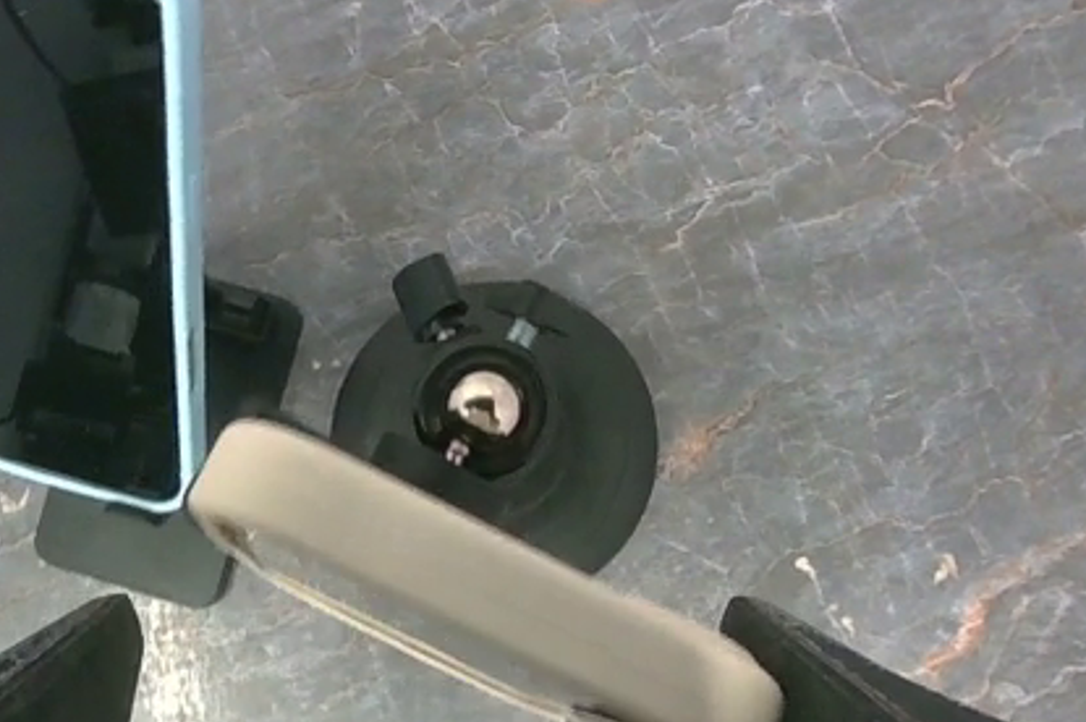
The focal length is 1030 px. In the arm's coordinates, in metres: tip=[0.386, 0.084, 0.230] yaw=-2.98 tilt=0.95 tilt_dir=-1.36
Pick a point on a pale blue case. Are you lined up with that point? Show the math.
Pale blue case: pixel (179, 61)
Going straight down, the gripper lands at: (427, 618)
Error right in the image ≈ -0.048 m
Error up in the image ≈ 0.102 m
Image right, in the arm's axes = (cos(yaw), sin(yaw)) = (cos(-2.98), sin(-2.98)) = (-0.987, -0.161)
Image up, in the arm's axes = (-sin(yaw), cos(yaw)) = (0.161, -0.987)
Move = error right × image right + error up × image up = -0.048 × (-0.987, -0.161) + 0.102 × (0.161, -0.987) = (0.064, -0.093) m
Target = tip + move = (0.386, 0.084) + (0.064, -0.093) = (0.450, -0.009) m
Distance to move = √(0.064² + (-0.093)²) = 0.113 m
Lined up (within 0.02 m)? 0.113 ≥ 0.02, so no
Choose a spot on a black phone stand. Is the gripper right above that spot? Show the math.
Black phone stand: pixel (163, 558)
Going straight down, the gripper lands at: (427, 618)
Error right in the image ≈ -0.113 m
Error up in the image ≈ 0.010 m
Image right, in the arm's axes = (cos(yaw), sin(yaw)) = (cos(-2.98), sin(-2.98)) = (-0.987, -0.161)
Image up, in the arm's axes = (-sin(yaw), cos(yaw)) = (0.161, -0.987)
Move = error right × image right + error up × image up = -0.113 × (-0.987, -0.161) + 0.010 × (0.161, -0.987) = (0.113, 0.008) m
Target = tip + move = (0.386, 0.084) + (0.113, 0.008) = (0.499, 0.092) m
Distance to move = √(0.113² + 0.008²) = 0.113 m
Lined up (within 0.02 m)? 0.113 ≥ 0.02, so no
